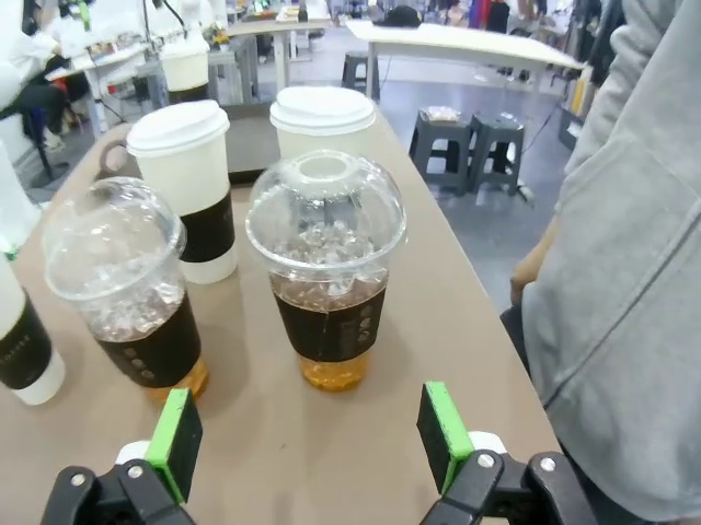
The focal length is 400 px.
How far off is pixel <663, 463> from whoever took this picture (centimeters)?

Roughly 22.1 cm from the viewpoint.

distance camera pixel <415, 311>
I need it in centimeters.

Pixel <415, 311> sits about 36.4 cm away.

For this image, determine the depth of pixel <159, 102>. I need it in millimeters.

Pixel <159, 102> sits about 2071 mm away.

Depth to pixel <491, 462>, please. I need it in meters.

Looks like 0.083 m.

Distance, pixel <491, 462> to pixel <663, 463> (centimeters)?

28.0 cm

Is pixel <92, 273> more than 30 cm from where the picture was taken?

nope

